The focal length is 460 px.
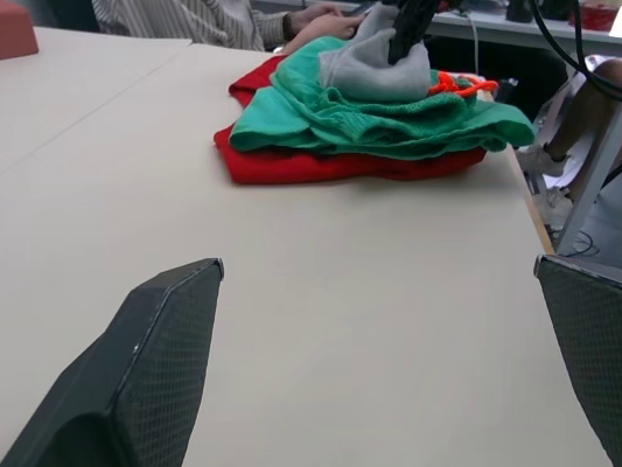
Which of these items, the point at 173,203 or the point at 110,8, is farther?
the point at 110,8

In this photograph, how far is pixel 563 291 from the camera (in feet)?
0.292

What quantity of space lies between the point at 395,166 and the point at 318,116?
7.3cm

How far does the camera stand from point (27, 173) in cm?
35.0

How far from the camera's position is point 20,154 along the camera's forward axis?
0.374 m

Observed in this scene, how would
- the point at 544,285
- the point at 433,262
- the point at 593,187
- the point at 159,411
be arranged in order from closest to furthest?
the point at 159,411
the point at 544,285
the point at 433,262
the point at 593,187

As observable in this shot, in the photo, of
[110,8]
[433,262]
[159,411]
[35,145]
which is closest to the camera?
[159,411]

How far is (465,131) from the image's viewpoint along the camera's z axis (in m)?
0.331

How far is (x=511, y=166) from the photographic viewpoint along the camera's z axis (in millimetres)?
394

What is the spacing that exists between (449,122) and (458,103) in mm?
16

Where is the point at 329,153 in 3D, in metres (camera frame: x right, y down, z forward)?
(0.015, -0.062, 0.357)

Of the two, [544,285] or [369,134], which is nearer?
[544,285]

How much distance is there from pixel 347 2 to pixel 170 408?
1135mm

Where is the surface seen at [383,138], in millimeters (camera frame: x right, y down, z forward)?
(55, -72, 347)

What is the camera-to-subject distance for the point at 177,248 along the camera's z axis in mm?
285

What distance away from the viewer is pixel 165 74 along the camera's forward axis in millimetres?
562

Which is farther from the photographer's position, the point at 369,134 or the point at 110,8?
the point at 110,8

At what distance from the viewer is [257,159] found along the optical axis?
0.356 m

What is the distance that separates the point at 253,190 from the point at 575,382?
11.14 inches

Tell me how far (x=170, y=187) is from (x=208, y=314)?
0.273 metres

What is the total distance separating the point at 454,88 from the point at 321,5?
2.280 feet

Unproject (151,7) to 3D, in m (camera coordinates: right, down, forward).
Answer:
(-0.305, -0.431, 0.882)

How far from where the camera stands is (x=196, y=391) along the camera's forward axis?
81 millimetres
